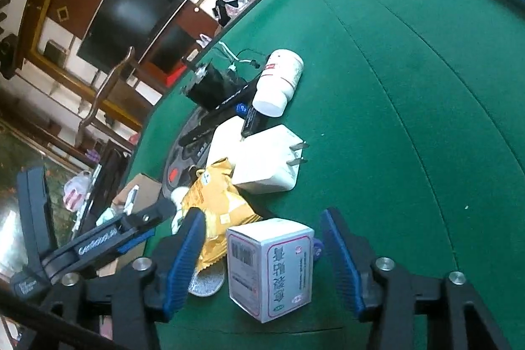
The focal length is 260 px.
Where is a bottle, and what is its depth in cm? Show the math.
Location: (278, 79)
Edges: (259, 75), (295, 90)
Span in the image = √((295 − 259)² + (90 − 75)²) = 39 px
Real span ≈ 3.5 cm
Distance from the camera = focal length × real span / span in the image = 260 × 3.5 / 39 = 23.3 cm
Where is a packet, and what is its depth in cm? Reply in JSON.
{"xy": [221, 205], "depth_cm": 16.7}
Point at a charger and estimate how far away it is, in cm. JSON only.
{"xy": [269, 163], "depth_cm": 17.4}
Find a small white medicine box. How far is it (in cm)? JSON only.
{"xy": [271, 268], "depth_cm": 10.6}
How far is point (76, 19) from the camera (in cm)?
181.5
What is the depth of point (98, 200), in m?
1.524
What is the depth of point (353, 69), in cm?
19.6
